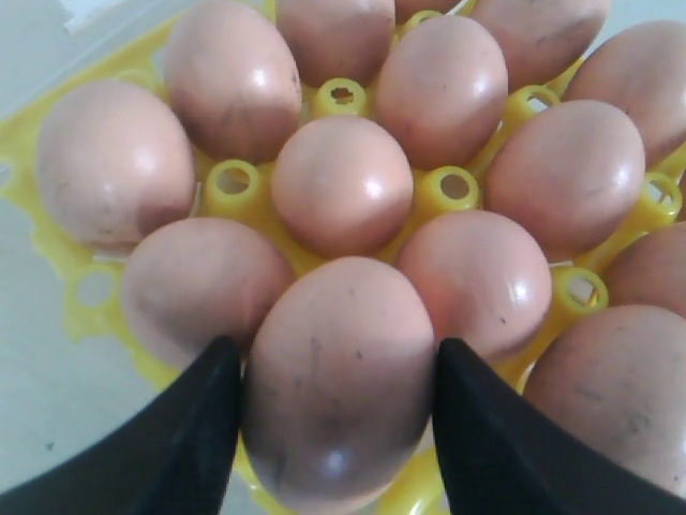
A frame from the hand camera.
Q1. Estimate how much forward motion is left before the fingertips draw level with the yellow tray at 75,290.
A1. 33 millimeters

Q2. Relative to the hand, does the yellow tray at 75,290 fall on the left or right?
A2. left

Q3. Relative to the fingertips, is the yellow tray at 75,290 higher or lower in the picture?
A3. higher

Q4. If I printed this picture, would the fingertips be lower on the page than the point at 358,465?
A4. no

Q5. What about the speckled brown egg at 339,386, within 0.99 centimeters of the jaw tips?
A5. no

